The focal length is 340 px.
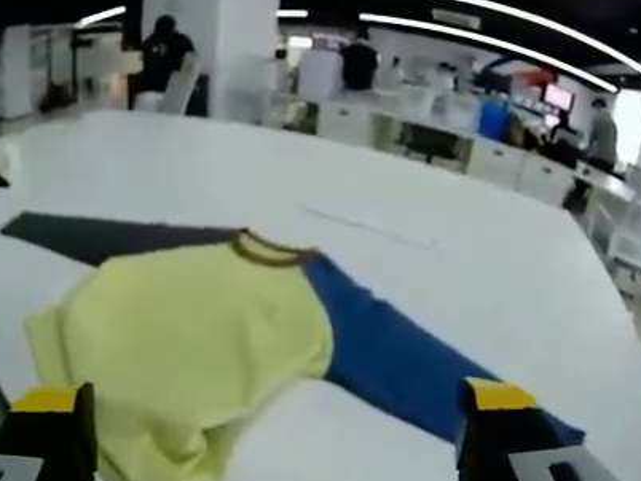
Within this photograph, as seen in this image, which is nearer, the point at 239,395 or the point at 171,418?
the point at 171,418

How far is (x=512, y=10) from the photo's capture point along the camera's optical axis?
11.179 feet

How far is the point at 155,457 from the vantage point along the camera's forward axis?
189 millimetres

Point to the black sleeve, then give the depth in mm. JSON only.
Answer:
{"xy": [98, 234], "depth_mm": 471}

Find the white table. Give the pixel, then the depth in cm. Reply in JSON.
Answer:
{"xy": [488, 269], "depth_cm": 54.5}

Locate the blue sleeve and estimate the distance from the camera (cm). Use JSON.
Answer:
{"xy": [416, 357], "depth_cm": 35.1}

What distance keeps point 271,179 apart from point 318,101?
6.415 ft

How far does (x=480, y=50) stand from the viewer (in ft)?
16.793

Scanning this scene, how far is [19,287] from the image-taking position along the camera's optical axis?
1.065 ft

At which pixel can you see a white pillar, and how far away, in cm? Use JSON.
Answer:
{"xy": [209, 23], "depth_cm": 243.1}

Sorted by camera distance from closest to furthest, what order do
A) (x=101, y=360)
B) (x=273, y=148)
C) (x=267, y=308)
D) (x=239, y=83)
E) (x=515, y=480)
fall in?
(x=515, y=480) < (x=101, y=360) < (x=267, y=308) < (x=273, y=148) < (x=239, y=83)

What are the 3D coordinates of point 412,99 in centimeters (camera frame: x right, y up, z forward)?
(68.8, 101.0, 224.9)

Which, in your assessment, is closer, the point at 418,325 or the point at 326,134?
the point at 418,325

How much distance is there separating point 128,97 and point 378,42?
4.642 meters

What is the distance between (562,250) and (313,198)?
61.7cm

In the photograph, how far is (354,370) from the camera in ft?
1.071

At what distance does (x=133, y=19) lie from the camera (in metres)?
2.636

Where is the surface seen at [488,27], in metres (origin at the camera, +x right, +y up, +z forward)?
(3.242, 3.826, 4.760)

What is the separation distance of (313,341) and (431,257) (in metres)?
0.295

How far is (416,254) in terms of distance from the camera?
1.834 feet

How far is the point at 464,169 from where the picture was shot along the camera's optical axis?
2334mm
